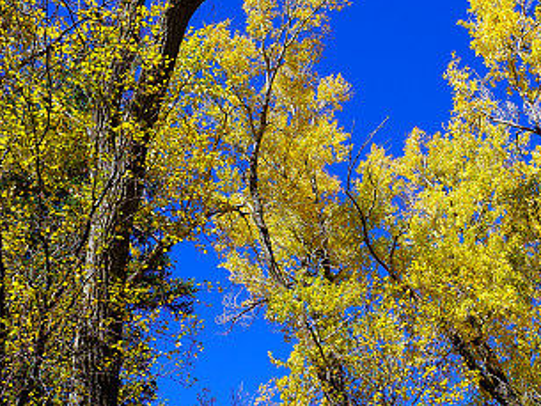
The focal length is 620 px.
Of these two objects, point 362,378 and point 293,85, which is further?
point 293,85

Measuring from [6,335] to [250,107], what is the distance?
8.70m

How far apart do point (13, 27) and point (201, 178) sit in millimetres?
4166

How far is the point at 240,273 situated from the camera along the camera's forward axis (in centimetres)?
1253

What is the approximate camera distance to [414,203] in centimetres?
1150

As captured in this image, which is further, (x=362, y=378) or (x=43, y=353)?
(x=362, y=378)

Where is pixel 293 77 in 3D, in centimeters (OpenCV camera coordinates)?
(55, -253, 1264)

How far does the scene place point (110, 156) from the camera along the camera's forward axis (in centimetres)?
457

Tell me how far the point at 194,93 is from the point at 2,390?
361cm

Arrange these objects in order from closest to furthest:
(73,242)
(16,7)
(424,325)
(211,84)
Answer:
(16,7)
(73,242)
(211,84)
(424,325)

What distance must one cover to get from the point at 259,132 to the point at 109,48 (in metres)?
6.57

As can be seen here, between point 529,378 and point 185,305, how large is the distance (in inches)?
262

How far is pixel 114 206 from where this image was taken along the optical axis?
4.49 metres

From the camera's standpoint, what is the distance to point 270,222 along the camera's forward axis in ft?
38.5

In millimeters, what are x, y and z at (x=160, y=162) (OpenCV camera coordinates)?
(-874, -363, 5818)

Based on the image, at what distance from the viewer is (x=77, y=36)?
4.74 m

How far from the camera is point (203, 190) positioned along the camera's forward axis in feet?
25.4

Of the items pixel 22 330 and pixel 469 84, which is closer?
pixel 22 330

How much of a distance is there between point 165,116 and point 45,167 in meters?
1.11

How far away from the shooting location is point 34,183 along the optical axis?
4.45m

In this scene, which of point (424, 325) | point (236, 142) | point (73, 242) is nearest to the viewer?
point (73, 242)

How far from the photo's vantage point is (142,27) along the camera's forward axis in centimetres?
527

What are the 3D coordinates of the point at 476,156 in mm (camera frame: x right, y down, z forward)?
(3361, -754, 9652)
